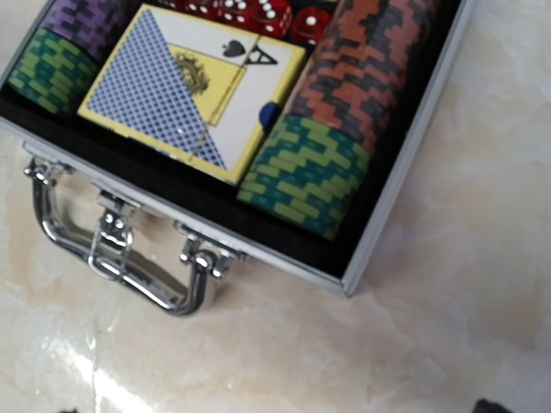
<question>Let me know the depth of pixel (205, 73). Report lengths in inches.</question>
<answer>7.3 inches</answer>
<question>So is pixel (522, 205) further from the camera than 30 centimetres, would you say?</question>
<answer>No</answer>
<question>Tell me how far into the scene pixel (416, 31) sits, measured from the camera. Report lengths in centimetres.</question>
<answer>15.6 centimetres</answer>
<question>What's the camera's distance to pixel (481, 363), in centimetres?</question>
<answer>15.9 centimetres</answer>
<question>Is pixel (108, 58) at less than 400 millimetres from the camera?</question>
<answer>Yes</answer>
